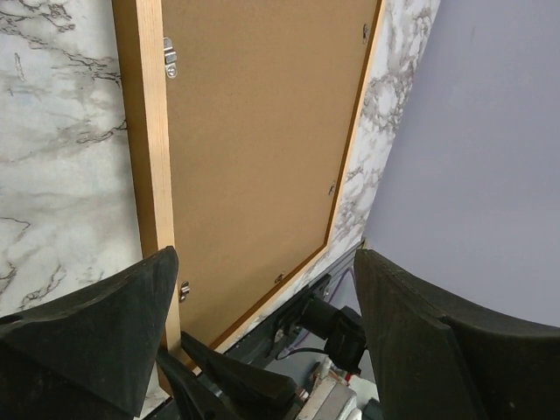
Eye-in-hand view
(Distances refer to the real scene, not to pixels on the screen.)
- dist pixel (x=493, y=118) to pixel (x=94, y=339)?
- About 30.3 inches, straight-line.
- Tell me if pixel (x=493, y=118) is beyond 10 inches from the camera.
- Yes
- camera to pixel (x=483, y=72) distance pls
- 25.6 inches, roughly.
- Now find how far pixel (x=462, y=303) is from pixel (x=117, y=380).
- About 3.7 inches.
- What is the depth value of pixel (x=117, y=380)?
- About 3.6 inches from the camera.
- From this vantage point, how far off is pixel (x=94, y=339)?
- Maybe 3.2 inches.
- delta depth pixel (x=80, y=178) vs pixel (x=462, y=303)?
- 4.3 inches, approximately.
